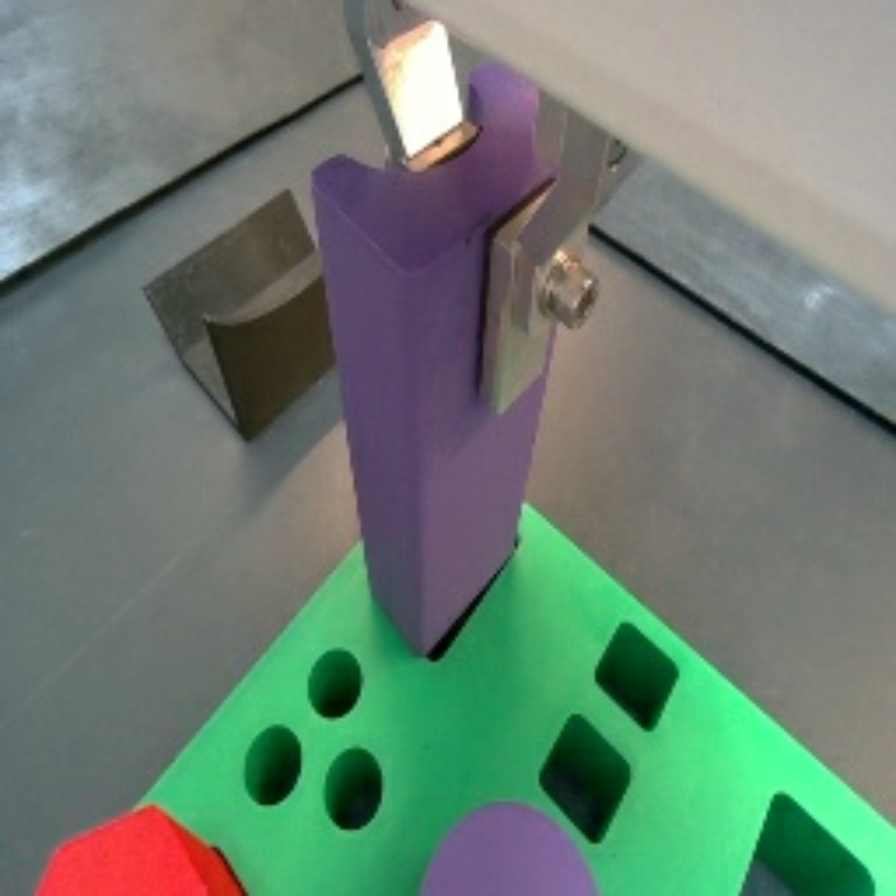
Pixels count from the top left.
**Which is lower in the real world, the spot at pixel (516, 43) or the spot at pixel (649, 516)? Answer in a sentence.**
The one that's lower is the spot at pixel (649, 516).

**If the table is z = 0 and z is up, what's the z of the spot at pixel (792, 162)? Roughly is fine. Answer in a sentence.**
The spot at pixel (792, 162) is 24 centimetres above the table.

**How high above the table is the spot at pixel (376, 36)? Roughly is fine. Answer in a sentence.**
Measured up from the table, the spot at pixel (376, 36) is at 22 centimetres.

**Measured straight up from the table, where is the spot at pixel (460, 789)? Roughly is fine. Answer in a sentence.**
Relative to the table, the height of the spot at pixel (460, 789) is 5 centimetres.

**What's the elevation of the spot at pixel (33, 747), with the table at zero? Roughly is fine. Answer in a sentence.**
Measured up from the table, the spot at pixel (33, 747) is at 0 centimetres.

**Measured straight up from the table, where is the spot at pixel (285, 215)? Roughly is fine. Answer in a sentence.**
The spot at pixel (285, 215) is 3 centimetres above the table.

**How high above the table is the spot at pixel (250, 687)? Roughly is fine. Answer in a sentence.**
Relative to the table, the height of the spot at pixel (250, 687) is 5 centimetres.

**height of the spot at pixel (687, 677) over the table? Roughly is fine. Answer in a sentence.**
The spot at pixel (687, 677) is 5 centimetres above the table.

